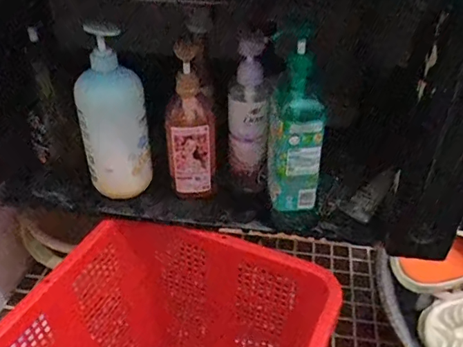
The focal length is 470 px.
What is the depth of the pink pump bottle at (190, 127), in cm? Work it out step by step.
Opposite edges: (187, 39), (192, 197)
Actual size ~ 22.5 cm
Size in the image = sqrt((192 - 187)**2 + (197 - 39)**2) = 158 px
Distance from the camera = focal length * actual size / size in the image = 470 * 22.5 / 158 = 66.9 cm
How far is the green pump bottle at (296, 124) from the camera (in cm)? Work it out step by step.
Opposite edges: (303, 36), (289, 211)
Actual size ~ 23.2 cm
Size in the image = sqrt((303 - 289)**2 + (211 - 36)**2) = 176 px
Distance from the camera = focal length * actual size / size in the image = 470 * 23.2 / 176 = 62.0 cm
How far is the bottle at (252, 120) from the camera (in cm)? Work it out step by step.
Opposite edges: (248, 31), (248, 191)
Actual size ~ 22.6 cm
Size in the image = 191 - 31 = 160 px
Distance from the camera = focal length * actual size / size in the image = 470 * 22.6 / 160 = 66.4 cm
